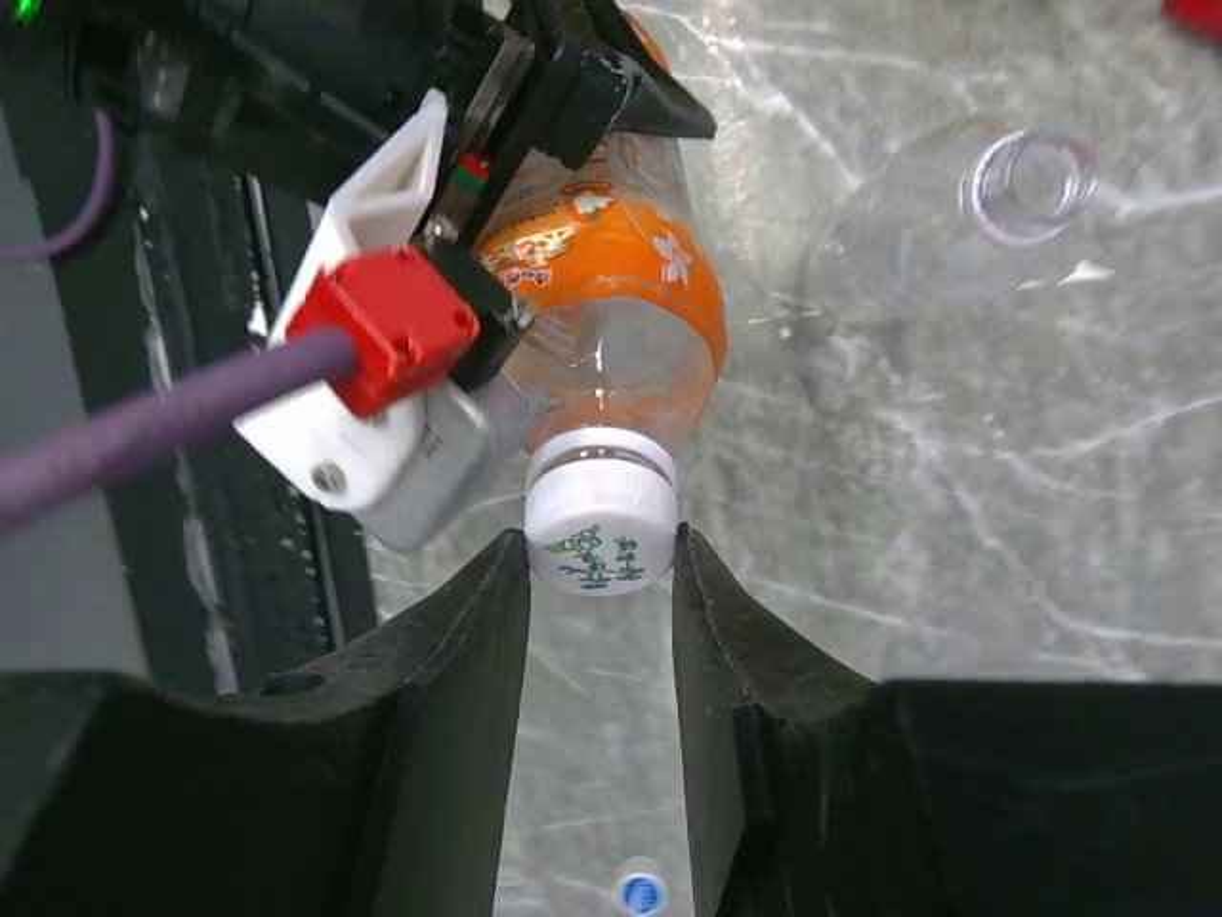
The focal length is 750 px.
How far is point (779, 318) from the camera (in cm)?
41.1
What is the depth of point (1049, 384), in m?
0.41
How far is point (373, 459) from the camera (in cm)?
13.2
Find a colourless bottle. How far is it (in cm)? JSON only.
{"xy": [955, 230], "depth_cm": 22.7}
